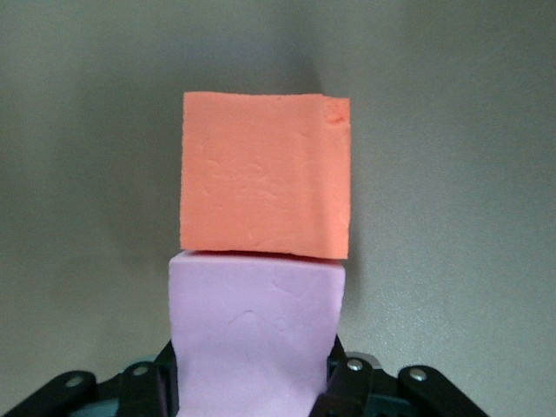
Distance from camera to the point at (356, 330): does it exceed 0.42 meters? no
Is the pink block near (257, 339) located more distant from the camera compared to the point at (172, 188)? no
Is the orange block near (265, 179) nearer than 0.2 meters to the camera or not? yes
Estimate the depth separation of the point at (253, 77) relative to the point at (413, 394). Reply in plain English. 0.081 meters farther.
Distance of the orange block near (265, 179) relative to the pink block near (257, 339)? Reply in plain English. Close to 0.054 meters.
